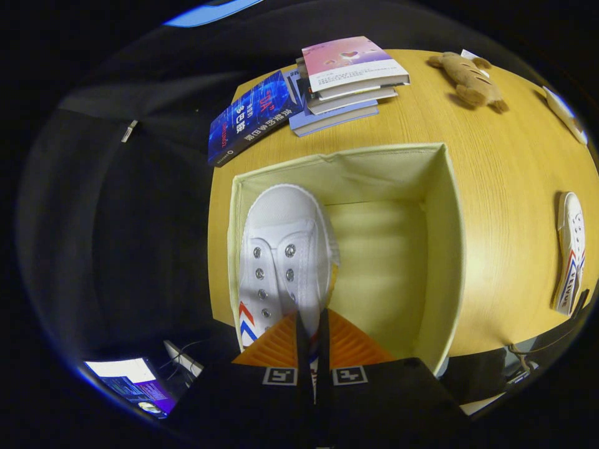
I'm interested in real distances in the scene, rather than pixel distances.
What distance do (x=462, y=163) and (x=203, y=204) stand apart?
89.3cm

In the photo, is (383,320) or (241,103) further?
(241,103)

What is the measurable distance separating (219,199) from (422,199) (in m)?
0.417

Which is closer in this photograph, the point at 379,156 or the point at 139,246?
the point at 379,156

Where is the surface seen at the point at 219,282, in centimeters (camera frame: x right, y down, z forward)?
(-19.4, 15.7, 44.5)

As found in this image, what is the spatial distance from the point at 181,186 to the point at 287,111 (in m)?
0.624

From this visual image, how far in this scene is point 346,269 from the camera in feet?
1.007

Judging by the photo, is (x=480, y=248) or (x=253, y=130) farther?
(x=253, y=130)

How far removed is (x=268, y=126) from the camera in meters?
0.356

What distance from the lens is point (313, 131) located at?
0.353m

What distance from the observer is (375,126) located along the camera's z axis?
1.010 feet

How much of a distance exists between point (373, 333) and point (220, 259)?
1.200 feet

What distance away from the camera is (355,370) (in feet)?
0.199

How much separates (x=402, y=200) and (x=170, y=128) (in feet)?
2.927

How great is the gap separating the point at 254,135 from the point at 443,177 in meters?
0.360

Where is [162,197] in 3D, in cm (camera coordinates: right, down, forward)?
(-54.2, -12.5, 67.3)

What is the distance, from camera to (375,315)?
0.275 metres

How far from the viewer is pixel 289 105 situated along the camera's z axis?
0.309 metres

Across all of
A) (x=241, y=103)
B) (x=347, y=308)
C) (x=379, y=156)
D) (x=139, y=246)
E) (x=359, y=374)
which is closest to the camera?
(x=359, y=374)

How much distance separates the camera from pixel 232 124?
39.4 cm

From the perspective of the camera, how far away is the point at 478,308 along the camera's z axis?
201mm

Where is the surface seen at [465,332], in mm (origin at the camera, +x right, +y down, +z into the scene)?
(267, 201, 204)

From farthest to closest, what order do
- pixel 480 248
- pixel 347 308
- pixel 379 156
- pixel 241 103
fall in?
1. pixel 241 103
2. pixel 347 308
3. pixel 480 248
4. pixel 379 156
